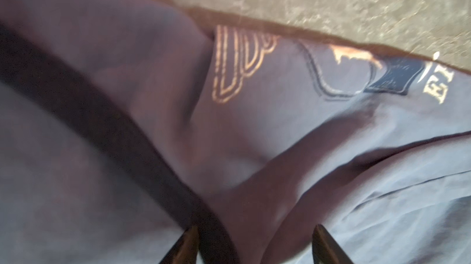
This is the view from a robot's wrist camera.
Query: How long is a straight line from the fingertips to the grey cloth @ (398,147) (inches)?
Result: Approximately 5 in
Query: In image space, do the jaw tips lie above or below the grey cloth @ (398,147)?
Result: Below
